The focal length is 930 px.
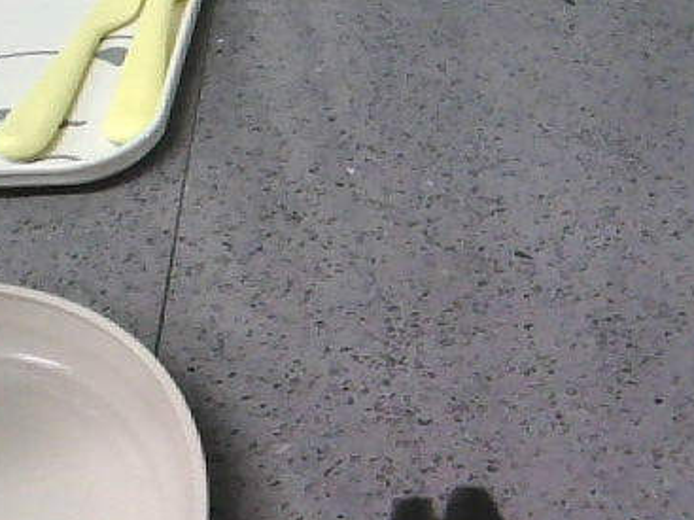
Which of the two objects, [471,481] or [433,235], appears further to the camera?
[433,235]

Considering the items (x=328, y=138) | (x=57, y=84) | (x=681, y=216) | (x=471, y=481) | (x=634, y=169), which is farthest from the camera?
(x=57, y=84)

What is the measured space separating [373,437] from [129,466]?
70mm

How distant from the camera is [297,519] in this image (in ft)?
0.85

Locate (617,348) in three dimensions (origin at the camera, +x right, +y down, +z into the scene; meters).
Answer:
(0.086, 0.028, 0.291)

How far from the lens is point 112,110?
0.40m

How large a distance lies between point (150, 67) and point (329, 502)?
227 millimetres

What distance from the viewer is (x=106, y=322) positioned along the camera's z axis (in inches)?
11.15

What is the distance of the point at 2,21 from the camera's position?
46.8 centimetres

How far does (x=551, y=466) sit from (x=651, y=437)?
0.03 meters

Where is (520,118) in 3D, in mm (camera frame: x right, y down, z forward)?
(72, -59, 385)

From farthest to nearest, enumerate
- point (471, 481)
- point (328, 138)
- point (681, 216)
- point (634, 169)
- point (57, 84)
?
point (57, 84) > point (328, 138) > point (634, 169) > point (681, 216) > point (471, 481)

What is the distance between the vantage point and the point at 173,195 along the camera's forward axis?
1.212 ft

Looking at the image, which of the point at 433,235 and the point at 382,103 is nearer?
the point at 433,235

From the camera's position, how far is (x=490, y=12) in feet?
1.47

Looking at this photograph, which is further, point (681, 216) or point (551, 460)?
point (681, 216)

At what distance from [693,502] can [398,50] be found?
0.836 ft

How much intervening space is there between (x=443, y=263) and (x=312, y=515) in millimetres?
107

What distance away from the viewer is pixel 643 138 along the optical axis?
14.46 inches

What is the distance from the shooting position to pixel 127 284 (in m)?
0.34

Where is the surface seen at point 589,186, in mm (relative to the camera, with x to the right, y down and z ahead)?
(92, -28, 350)

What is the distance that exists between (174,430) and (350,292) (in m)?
0.09

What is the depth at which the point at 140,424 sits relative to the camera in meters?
0.27
